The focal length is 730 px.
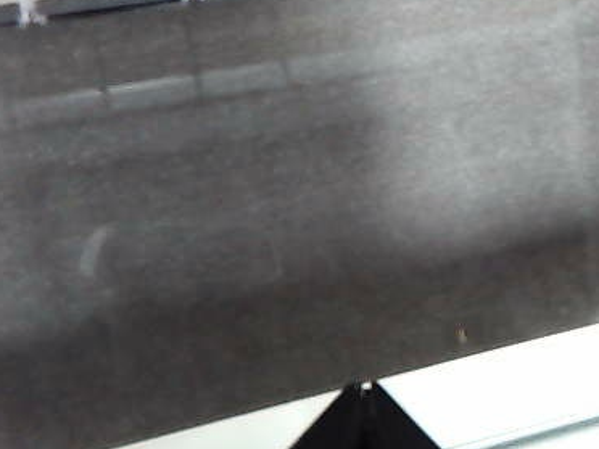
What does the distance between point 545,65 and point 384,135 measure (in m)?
0.054

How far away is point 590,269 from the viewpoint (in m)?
0.216

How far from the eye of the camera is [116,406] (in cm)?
20.2

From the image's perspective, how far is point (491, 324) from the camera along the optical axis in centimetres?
21.3

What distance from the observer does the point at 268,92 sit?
207 mm

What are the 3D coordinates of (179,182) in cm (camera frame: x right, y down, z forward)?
(-3.3, -1.1, 20.4)

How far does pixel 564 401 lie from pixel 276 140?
11.7cm

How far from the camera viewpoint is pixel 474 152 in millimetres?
213

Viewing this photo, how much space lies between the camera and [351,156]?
209 millimetres

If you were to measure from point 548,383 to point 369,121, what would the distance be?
0.095 meters

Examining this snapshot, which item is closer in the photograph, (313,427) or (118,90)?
(313,427)

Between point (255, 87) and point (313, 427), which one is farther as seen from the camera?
point (255, 87)

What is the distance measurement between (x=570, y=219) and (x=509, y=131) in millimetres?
33

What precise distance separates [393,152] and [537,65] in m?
0.051

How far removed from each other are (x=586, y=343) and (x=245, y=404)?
0.342ft

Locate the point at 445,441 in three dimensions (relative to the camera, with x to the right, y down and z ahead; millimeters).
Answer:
(43, 64, 211)

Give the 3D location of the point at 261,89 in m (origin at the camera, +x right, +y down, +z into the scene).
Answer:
(-0.010, -0.037, 0.206)

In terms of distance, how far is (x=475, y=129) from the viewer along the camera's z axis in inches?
8.37

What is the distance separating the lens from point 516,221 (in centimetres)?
21.4

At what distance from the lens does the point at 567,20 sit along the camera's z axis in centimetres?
21.5
